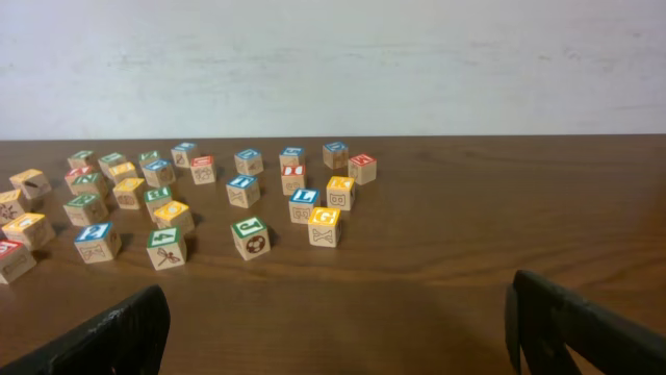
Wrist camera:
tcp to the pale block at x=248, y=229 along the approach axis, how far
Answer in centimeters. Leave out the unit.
22.4
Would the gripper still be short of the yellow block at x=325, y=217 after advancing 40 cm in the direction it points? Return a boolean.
false
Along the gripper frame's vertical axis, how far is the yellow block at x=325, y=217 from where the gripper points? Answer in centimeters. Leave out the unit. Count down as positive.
10.7
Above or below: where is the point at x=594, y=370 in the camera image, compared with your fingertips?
below
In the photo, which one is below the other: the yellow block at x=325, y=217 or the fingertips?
the fingertips
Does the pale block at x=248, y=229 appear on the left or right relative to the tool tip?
left
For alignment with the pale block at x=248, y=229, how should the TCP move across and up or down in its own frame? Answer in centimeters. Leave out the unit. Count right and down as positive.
[-8.5, 11.3]
